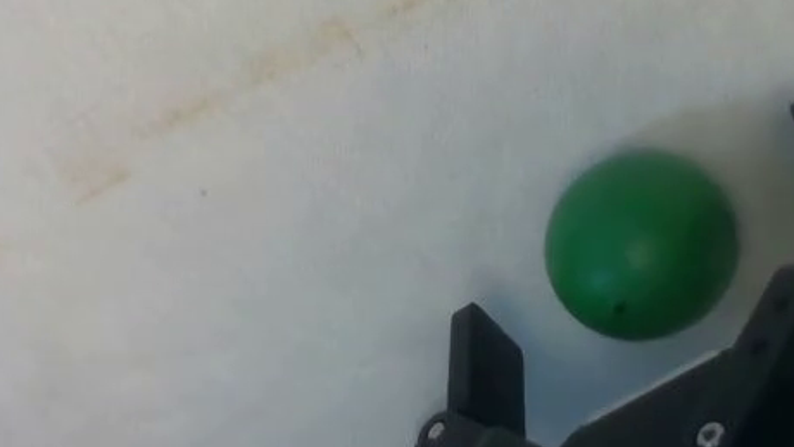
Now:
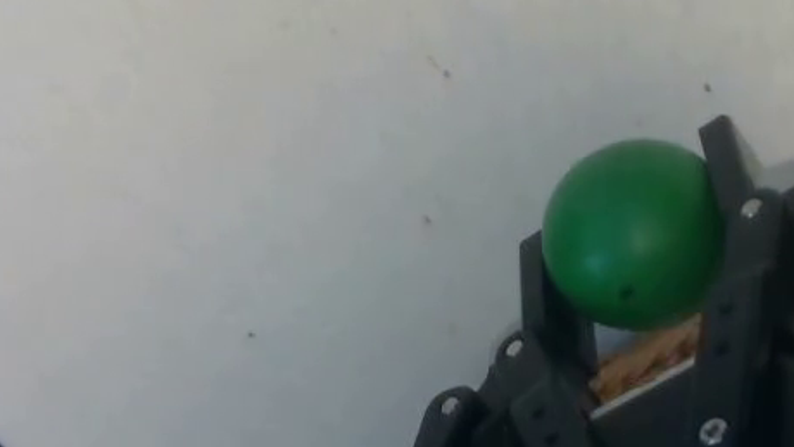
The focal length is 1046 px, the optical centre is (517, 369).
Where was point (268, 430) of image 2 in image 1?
out of view
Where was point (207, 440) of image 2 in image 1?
out of view
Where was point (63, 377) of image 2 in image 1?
out of view
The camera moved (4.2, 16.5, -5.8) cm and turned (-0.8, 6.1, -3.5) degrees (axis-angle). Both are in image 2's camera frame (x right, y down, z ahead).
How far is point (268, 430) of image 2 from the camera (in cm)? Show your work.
In image 1: out of view, so can't triangulate
Estimated depth ≈ 53.4 cm
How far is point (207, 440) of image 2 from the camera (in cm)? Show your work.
In image 1: out of view, so can't triangulate
Estimated depth ≈ 54.6 cm
